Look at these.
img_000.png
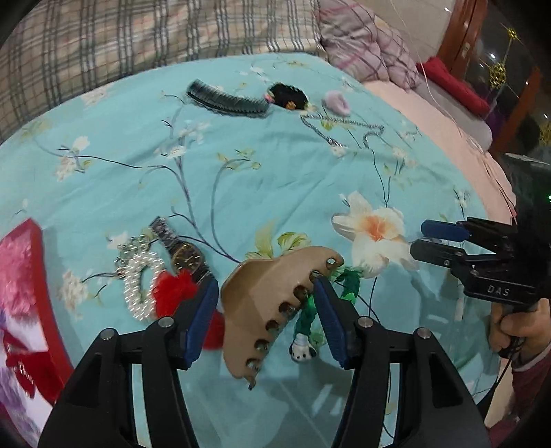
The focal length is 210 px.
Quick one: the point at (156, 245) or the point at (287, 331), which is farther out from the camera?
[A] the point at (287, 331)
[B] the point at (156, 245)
[B] the point at (156, 245)
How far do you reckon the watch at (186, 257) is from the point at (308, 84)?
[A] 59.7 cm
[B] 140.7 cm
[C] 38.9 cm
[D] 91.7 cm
[C] 38.9 cm
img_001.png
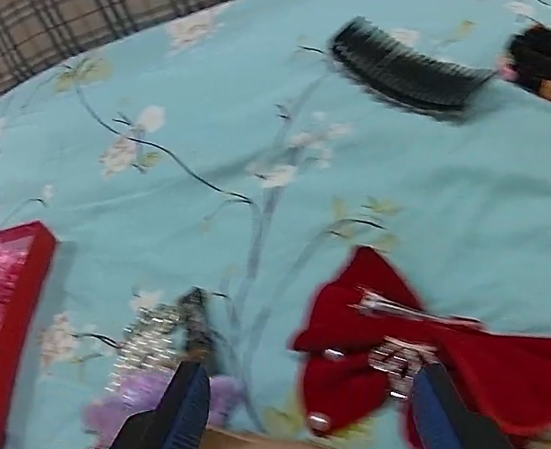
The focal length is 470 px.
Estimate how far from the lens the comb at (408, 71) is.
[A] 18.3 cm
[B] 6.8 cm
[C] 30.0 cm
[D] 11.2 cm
[C] 30.0 cm
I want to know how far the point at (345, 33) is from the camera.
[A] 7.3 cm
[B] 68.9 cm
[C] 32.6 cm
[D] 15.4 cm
[C] 32.6 cm
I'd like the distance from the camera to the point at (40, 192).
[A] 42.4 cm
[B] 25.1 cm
[A] 42.4 cm
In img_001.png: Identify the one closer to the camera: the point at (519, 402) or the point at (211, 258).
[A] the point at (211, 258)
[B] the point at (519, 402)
[B] the point at (519, 402)
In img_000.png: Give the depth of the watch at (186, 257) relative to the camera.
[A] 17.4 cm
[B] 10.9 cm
[A] 17.4 cm
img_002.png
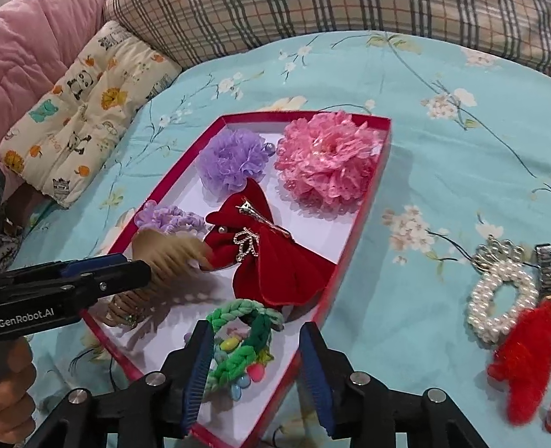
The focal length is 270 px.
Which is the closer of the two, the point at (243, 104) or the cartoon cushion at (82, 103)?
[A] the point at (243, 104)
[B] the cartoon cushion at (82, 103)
[A] the point at (243, 104)
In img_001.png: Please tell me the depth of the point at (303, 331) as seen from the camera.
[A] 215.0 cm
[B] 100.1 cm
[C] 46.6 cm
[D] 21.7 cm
[D] 21.7 cm
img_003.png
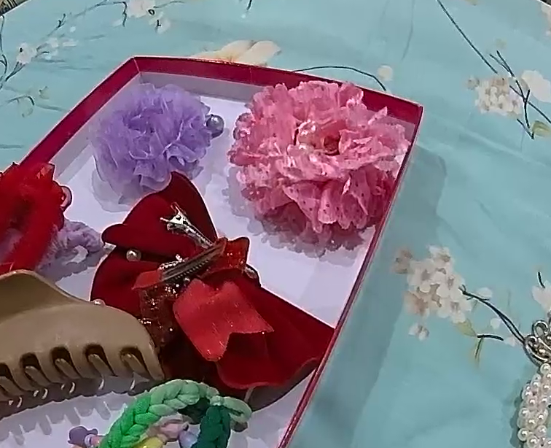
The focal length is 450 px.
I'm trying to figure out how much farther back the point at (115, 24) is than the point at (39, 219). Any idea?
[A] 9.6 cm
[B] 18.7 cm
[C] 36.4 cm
[B] 18.7 cm
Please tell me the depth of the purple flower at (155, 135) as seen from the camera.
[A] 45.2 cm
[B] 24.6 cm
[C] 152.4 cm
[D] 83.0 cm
[B] 24.6 cm
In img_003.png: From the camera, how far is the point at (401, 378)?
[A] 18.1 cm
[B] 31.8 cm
[A] 18.1 cm
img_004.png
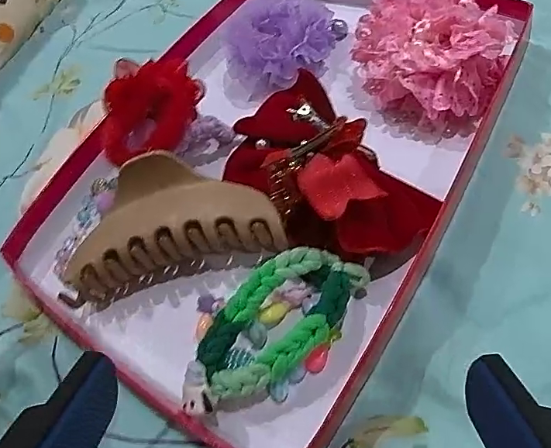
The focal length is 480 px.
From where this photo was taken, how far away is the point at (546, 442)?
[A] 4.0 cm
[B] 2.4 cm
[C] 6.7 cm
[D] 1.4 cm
[C] 6.7 cm
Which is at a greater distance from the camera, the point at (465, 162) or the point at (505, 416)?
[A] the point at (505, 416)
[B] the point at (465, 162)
[B] the point at (465, 162)
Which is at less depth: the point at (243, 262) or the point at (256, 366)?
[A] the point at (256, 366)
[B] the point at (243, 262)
[A] the point at (256, 366)
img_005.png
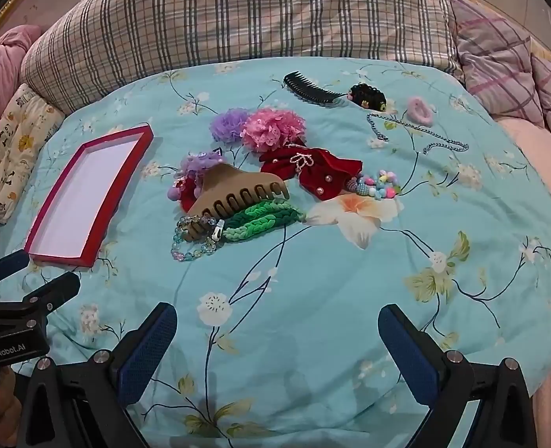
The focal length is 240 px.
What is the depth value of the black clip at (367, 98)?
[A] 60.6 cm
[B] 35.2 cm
[B] 35.2 cm
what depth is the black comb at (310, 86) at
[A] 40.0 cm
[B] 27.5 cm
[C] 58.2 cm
[A] 40.0 cm
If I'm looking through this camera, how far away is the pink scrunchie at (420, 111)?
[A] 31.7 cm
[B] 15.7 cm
[A] 31.7 cm
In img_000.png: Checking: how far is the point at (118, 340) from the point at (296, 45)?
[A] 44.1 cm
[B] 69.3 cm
[B] 69.3 cm
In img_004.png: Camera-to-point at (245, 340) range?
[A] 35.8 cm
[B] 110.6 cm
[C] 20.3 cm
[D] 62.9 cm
[C] 20.3 cm
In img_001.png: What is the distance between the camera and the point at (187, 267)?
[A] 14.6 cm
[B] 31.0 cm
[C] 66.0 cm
[B] 31.0 cm
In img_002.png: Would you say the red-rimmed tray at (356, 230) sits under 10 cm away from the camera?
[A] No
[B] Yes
[A] No
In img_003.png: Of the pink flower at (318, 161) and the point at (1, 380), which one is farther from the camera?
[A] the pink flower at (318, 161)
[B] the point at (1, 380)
[A] the pink flower at (318, 161)
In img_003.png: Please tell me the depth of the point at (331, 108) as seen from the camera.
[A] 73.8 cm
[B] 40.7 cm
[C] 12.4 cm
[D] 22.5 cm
[D] 22.5 cm
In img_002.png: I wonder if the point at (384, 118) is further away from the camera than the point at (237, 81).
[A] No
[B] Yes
[A] No
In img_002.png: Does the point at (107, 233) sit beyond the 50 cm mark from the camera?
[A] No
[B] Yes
[A] No
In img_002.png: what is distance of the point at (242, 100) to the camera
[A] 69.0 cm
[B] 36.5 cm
[B] 36.5 cm
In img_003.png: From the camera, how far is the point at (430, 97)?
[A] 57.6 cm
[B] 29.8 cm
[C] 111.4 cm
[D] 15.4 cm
[B] 29.8 cm
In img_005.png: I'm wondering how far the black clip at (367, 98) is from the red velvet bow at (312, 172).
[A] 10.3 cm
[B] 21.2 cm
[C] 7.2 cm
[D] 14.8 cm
[B] 21.2 cm
